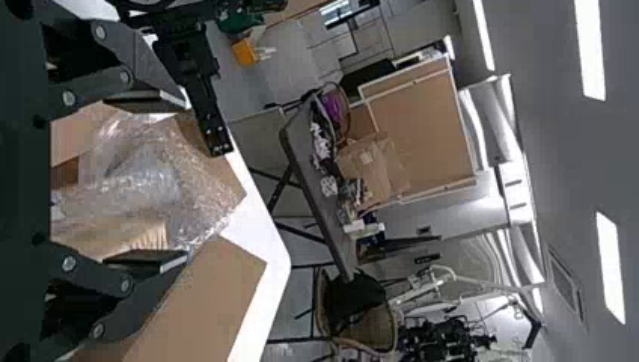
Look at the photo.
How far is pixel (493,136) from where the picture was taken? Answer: The depth is 422 cm.
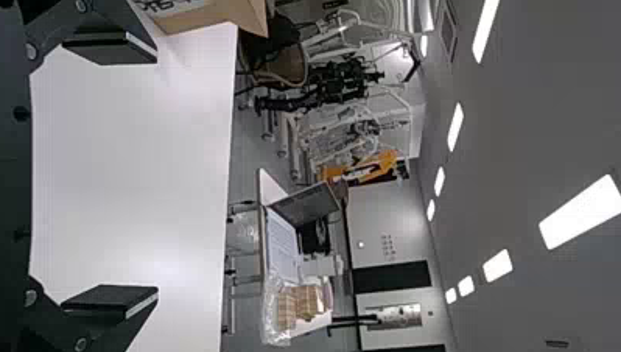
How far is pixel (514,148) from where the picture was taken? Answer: The depth is 343 cm.
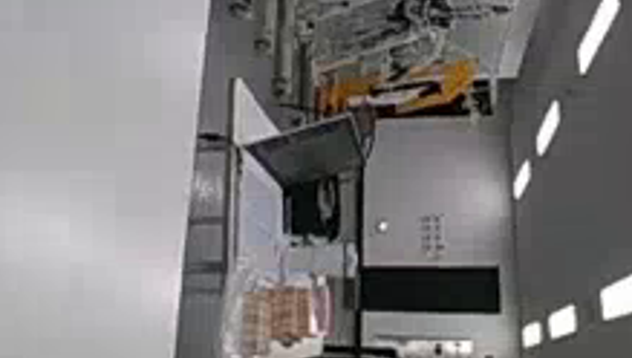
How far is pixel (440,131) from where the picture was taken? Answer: The depth is 687 cm.
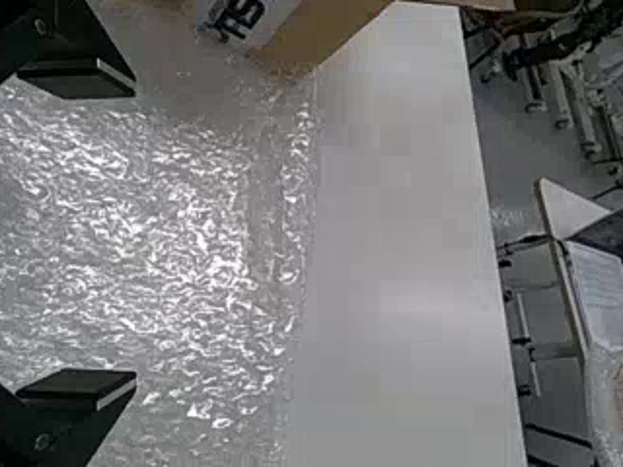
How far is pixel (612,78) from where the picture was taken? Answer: The depth is 360 cm.
